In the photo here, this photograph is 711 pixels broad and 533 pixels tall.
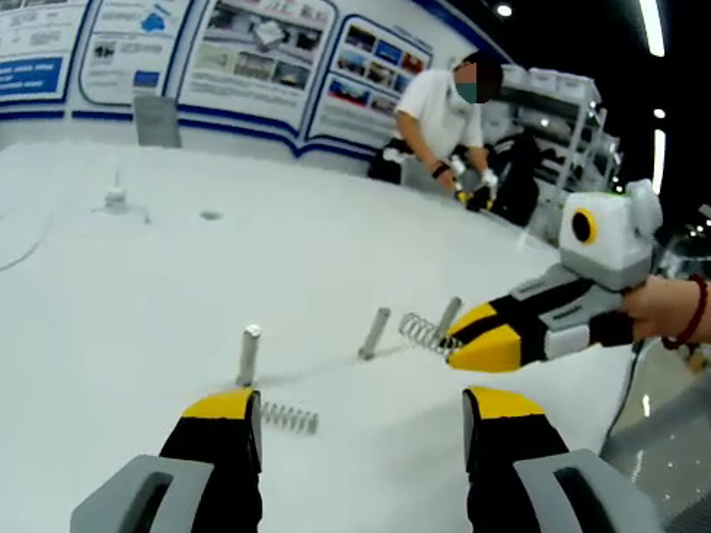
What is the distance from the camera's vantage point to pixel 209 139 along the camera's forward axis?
183.9 centimetres

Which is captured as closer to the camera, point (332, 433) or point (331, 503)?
point (331, 503)

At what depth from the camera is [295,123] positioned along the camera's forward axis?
6.905 ft

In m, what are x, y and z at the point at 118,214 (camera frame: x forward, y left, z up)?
(0.364, 0.360, 0.072)

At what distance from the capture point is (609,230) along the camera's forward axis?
0.16 metres

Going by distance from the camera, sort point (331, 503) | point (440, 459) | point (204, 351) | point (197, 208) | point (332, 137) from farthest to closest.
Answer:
point (332, 137)
point (197, 208)
point (204, 351)
point (440, 459)
point (331, 503)

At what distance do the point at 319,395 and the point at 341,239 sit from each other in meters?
0.36

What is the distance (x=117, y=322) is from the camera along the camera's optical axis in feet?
0.71

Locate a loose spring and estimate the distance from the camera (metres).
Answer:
[292,418], 0.210 metres

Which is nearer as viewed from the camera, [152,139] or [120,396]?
[120,396]

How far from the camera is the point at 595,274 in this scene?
177 millimetres

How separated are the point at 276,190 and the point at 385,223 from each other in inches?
11.20

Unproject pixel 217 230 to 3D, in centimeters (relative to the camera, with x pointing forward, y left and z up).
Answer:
(44.4, 21.4, 5.3)

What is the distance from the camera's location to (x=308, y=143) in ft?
7.38

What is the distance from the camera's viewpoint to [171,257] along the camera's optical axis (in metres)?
0.34

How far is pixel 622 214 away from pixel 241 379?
305 mm

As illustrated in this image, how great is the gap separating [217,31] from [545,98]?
2486 millimetres

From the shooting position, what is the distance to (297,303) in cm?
34.9
